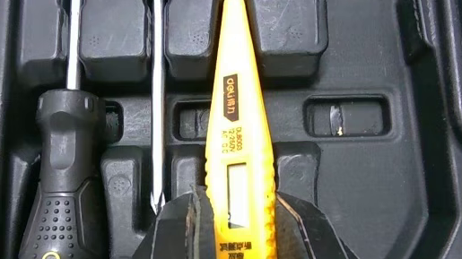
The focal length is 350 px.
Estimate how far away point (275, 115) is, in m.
0.113
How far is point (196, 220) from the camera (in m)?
0.082
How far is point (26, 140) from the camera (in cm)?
10.8
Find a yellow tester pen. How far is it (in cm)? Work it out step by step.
Pixel: (239, 169)
Edges: (206, 180), (273, 176)
Span in pixels = sqrt((273 - 206)^2 + (180 - 176)^2) = 67 px
Actual span ≈ 1.9 cm
Distance from the camera = focal length * actual span / span in pixels = 350 * 1.9 / 67 = 9.9 cm
